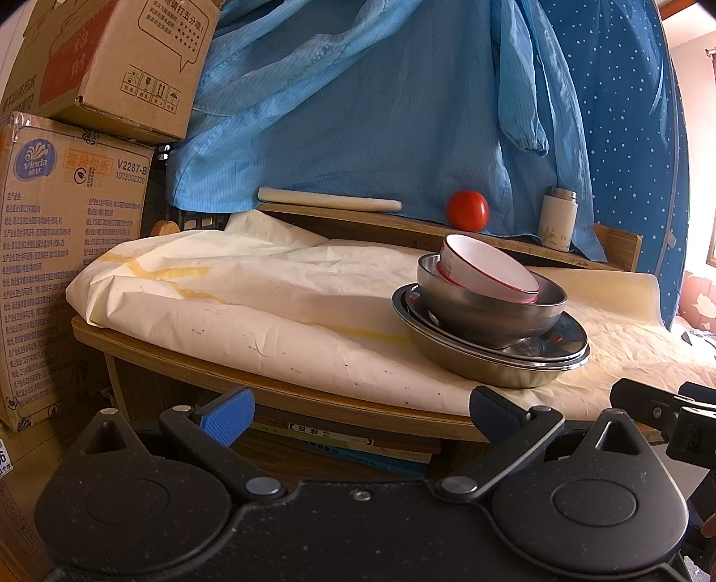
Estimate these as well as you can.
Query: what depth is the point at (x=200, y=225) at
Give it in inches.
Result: Somewhere near 18.1 inches.
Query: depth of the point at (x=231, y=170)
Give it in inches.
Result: Maybe 17.6 inches.
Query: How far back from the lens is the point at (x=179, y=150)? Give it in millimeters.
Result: Looks like 347 millimeters.
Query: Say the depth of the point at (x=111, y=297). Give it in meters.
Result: 0.193 meters.
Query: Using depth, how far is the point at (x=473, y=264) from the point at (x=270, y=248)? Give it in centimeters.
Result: 33.2 centimeters
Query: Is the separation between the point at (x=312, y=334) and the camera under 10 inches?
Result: yes
